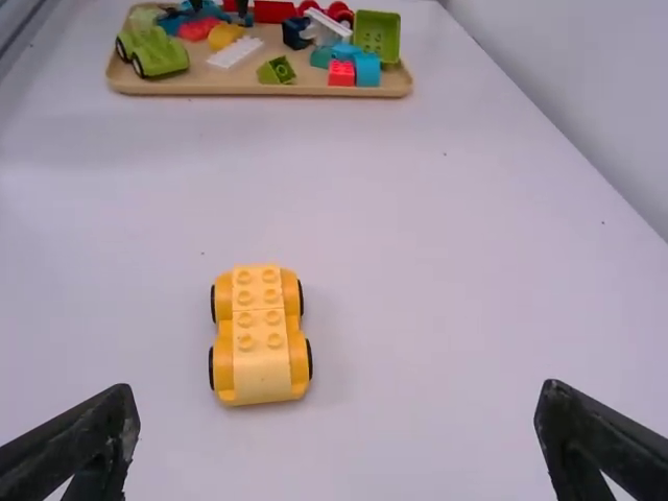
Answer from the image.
<question>I want to know how far the yellow car @ (260, 335) is from the camera.</question>
<answer>0.238 metres</answer>
<question>Give me the range from the camera to pixel (495, 311).</question>
<answer>0.318 metres</answer>
<question>For this image, determine the depth of pixel (305, 148).</question>
<answer>0.434 metres</answer>
